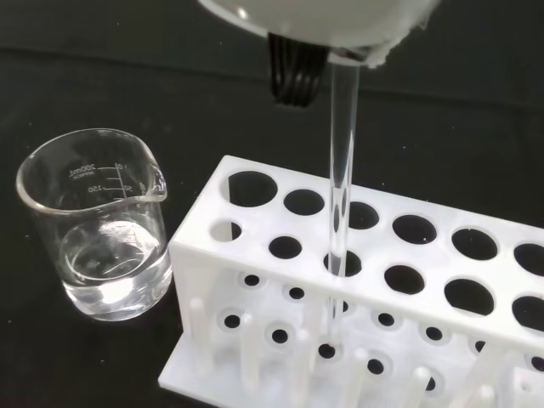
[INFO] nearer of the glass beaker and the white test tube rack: the white test tube rack
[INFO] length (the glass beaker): 115 mm
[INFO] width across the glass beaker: 73 mm
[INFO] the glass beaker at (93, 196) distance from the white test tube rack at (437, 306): 213 mm
